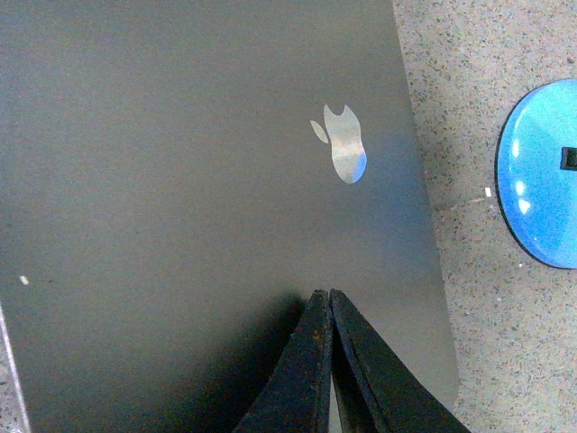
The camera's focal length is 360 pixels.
Where along the depth axis is point (185, 104), counting from the camera (inches)? Just the number.
3.2

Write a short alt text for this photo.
A dark grey panel with a shiny apple logo lies on a speckled surface beside a round blue object, with a dark gripper at the bottom.

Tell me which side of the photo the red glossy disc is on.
The glossy disc is blue, not red, and it is on the right side.

Say which is nearer to the lens: point (4, 333) or the lid at (180, 181).
point (4, 333)

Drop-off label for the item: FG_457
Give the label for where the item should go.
FG_457

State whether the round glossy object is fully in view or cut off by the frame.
It is partly cut off by the edge of the frame.

